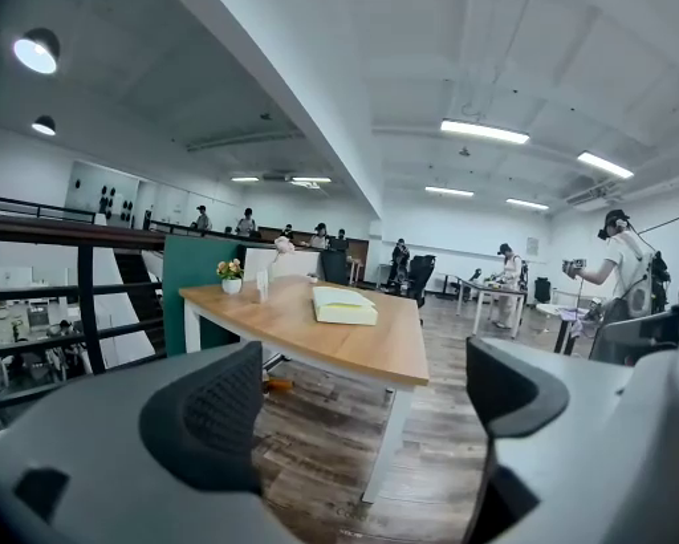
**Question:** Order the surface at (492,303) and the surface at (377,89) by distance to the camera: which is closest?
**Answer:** the surface at (377,89)

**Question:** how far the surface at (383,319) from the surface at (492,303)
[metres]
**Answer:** 4.03 m

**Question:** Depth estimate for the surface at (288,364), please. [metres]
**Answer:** 1.69 m

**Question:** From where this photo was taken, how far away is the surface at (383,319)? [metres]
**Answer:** 0.91 m

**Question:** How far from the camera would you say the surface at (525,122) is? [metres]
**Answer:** 1.84 m

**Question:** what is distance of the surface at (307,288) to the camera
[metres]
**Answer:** 1.27 m

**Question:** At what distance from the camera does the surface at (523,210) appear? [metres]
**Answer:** 4.40 m

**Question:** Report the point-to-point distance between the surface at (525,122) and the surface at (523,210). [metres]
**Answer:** 3.71 m

